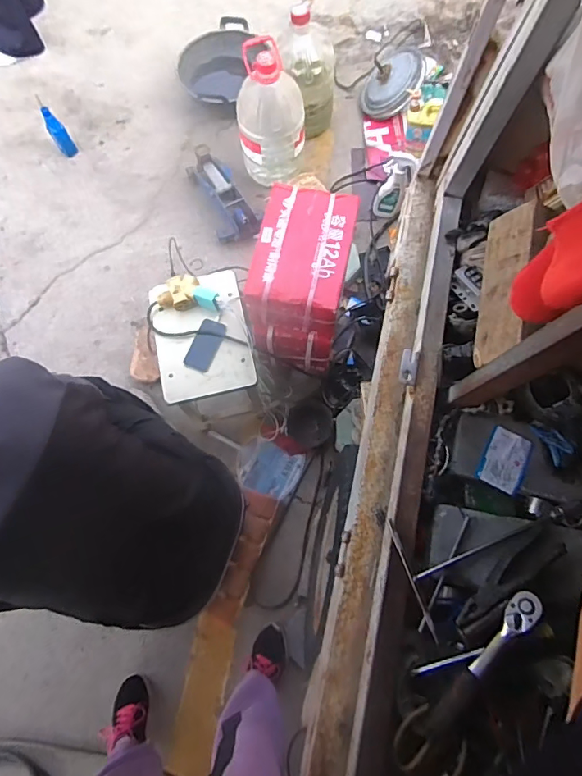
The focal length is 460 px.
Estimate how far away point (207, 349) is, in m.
1.17
